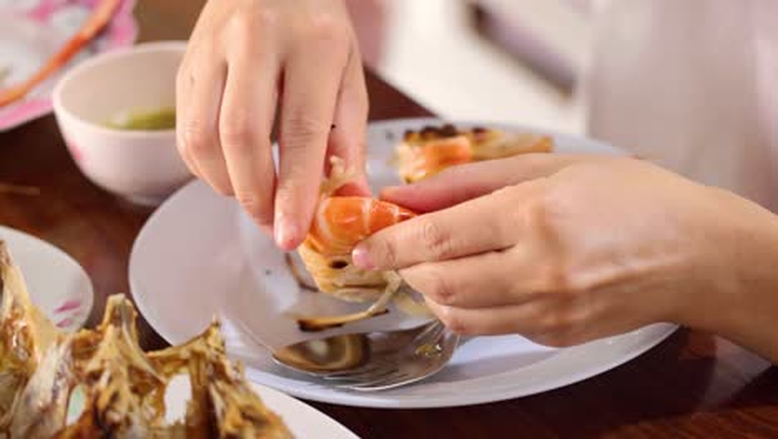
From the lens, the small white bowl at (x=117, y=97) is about 79.4 centimetres away.
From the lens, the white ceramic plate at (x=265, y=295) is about 71.0 centimetres away.
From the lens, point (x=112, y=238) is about 73.4 centimetres away.
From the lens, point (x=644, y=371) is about 65.2 centimetres away.
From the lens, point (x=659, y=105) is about 88.3 centimetres away.
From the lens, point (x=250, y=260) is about 73.3 centimetres away.
